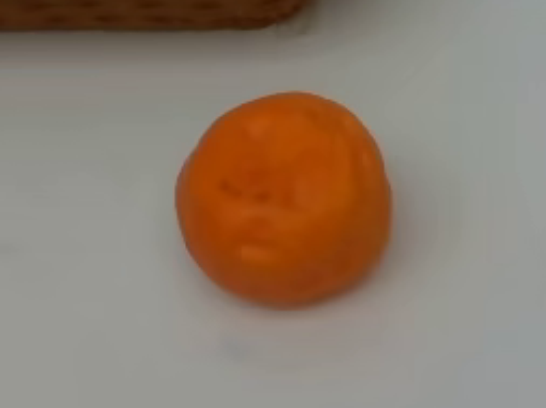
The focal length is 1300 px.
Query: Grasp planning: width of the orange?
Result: approximately 7.1 cm
